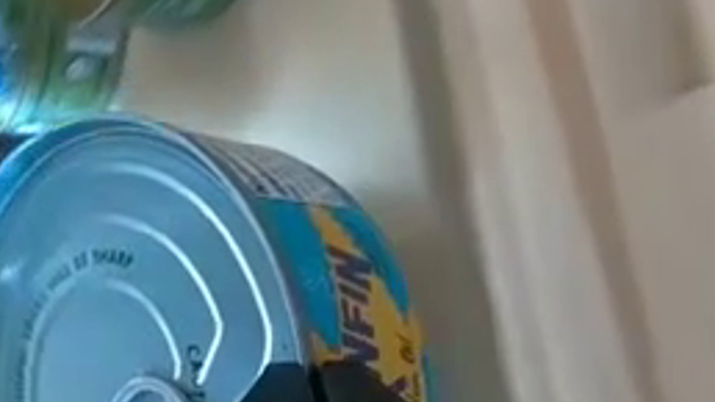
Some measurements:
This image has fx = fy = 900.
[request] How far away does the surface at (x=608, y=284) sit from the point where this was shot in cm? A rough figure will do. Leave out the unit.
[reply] 32
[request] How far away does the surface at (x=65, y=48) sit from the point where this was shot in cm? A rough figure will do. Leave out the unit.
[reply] 28
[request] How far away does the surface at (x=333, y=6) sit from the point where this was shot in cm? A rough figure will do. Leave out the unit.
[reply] 20
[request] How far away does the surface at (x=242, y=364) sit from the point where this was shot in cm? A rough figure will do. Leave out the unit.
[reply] 12
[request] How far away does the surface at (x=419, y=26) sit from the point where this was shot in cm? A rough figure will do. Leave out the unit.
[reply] 19
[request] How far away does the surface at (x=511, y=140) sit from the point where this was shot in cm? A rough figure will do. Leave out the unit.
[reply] 36
